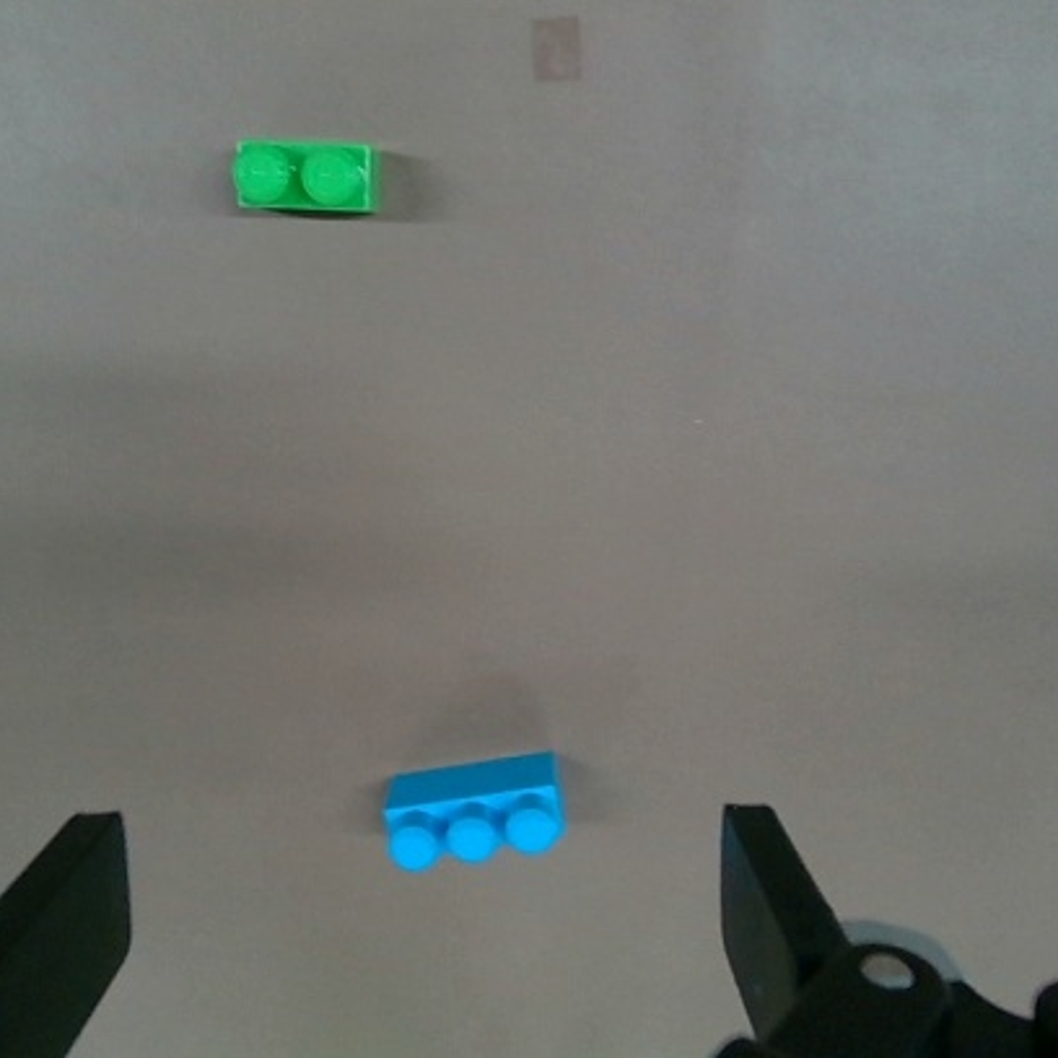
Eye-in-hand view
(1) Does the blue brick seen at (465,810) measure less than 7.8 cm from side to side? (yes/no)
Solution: Yes.
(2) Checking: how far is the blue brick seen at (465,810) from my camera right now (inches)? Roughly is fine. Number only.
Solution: 21
